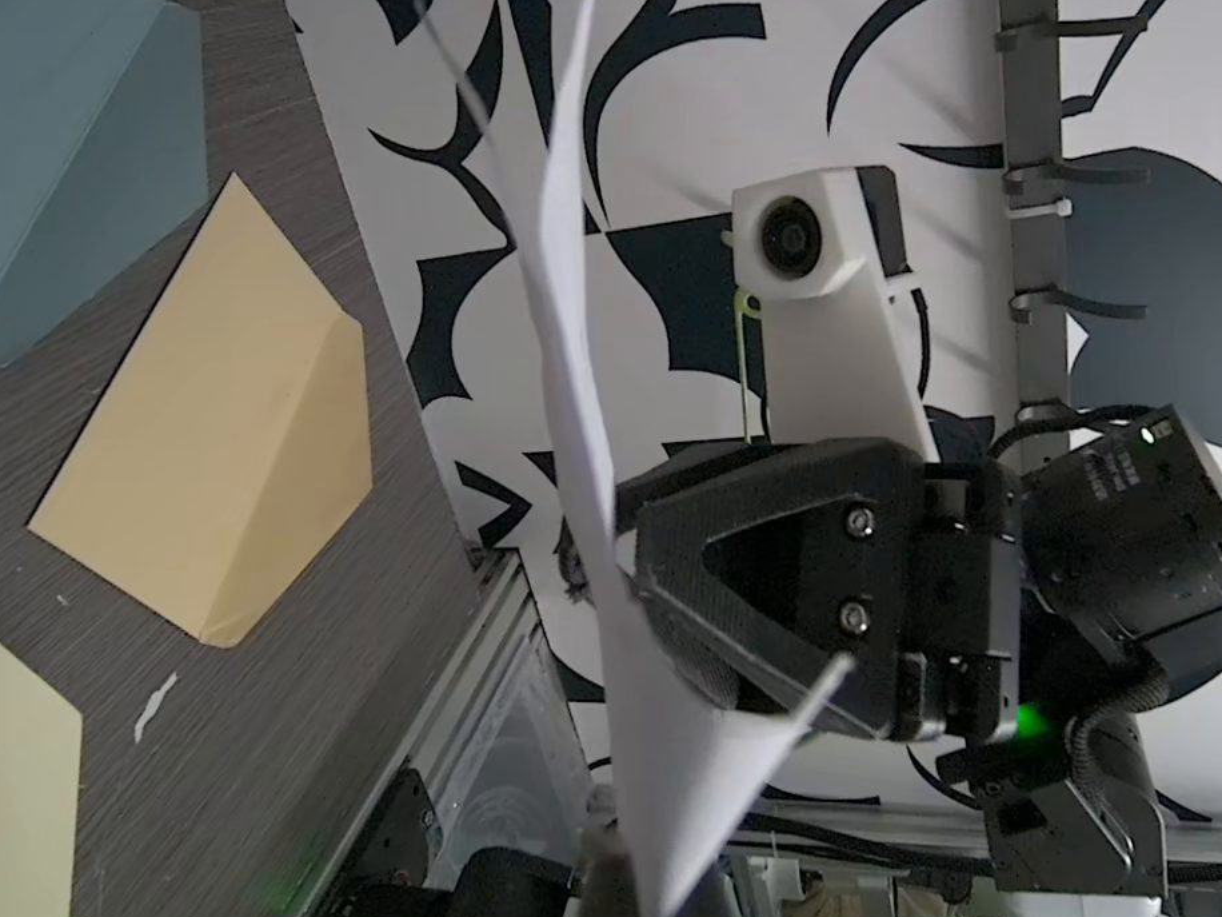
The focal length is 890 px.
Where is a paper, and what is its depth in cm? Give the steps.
Location: (218, 470)
Edges: (142, 603), (325, 288)
Size in the image = sqrt((325 - 142)**2 + (603 - 288)**2) = 364 px
Actual size ~ 21.5 cm
Depth = focal length * actual size / size in the image = 890 * 21.5 / 364 = 52.6 cm
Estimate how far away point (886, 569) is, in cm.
21.3
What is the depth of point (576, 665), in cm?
85.0
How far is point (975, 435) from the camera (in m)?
0.63
